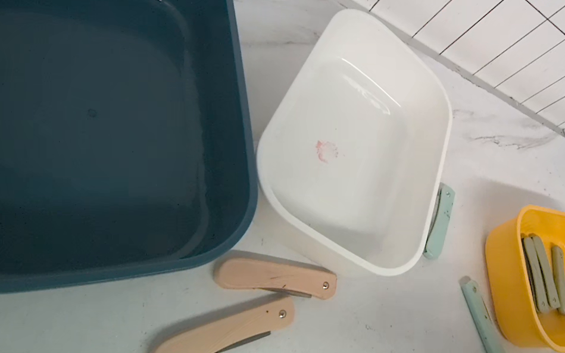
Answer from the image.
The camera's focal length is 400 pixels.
How far would I have to move to get from the yellow box seen at [495, 272] to pixel [34, 252] in a straight line? Roughly is fine.
Around 41 centimeters.
Say the depth of the white box seen at [436, 112]. Roughly is fine.
Close to 43 centimeters.
how far between pixel [177, 344] and the white box seen at [436, 112]
Roughly is fine.
Straight line: 32 centimeters.
What is the depth value of pixel [120, 33]? Roughly is fine.
Somewhere near 37 centimeters.
how much farther is pixel [461, 102] compared to pixel [165, 39]
Roughly is fine.
About 17 centimeters further away.
What's the camera's distance to the yellow box seen at [495, 272]? Roughly is fine.
It's 43 centimeters away.
